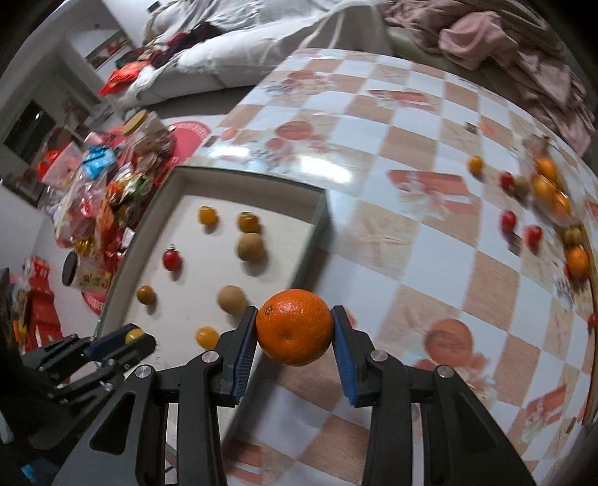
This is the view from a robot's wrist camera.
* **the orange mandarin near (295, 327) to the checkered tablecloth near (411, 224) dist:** 16.1 centimetres
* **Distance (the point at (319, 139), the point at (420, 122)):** 14.2 centimetres
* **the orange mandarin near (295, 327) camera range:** 9.7 centimetres
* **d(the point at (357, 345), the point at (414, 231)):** 15.3 centimetres
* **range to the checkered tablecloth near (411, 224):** 19.6 centimetres
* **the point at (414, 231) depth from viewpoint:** 19.4 centimetres
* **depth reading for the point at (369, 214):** 21.0 centimetres
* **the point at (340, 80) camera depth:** 29.8 centimetres
